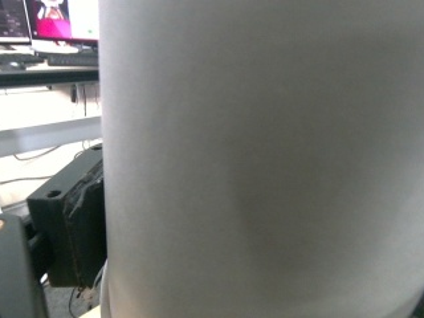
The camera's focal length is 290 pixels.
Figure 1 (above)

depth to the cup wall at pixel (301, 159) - 44 mm
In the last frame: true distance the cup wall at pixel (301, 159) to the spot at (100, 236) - 61 mm
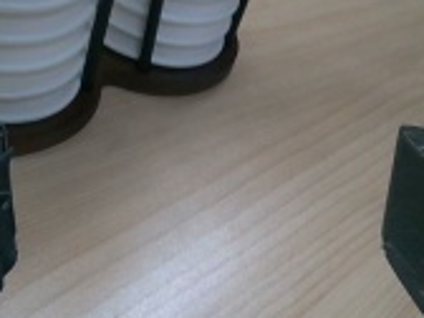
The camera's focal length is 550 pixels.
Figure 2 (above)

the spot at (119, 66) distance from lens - 295 mm
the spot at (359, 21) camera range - 435 mm
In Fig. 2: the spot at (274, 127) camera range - 315 mm
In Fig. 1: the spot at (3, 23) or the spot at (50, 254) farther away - The spot at (3, 23)
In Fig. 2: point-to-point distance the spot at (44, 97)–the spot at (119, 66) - 62 mm
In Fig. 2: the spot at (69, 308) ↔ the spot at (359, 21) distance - 329 mm
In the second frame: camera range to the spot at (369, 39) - 421 mm
